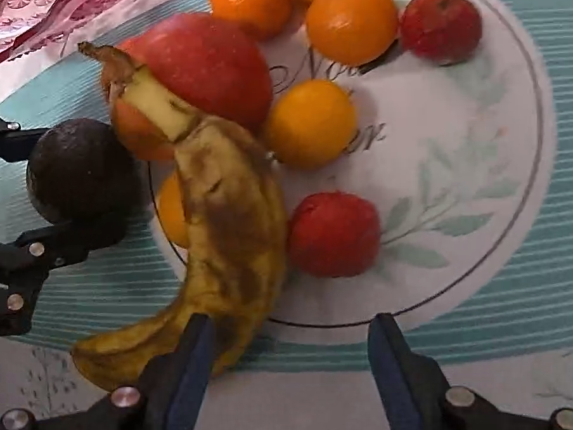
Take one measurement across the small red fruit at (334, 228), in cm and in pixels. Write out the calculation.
True span ~ 3.0 cm
Endpoints: (334, 191), (334, 278)
Span in the image = 278 - 191 = 87 px
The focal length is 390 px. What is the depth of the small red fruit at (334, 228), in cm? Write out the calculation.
Depth = focal length * true span / span in the image = 390 * 3.0 / 87 = 13.4 cm
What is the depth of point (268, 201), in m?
0.120
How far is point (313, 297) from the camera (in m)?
0.151
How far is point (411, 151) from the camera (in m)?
0.149
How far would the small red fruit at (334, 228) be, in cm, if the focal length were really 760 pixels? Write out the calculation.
Depth = focal length * true span / span in the image = 760 * 3.0 / 87 = 26.2 cm
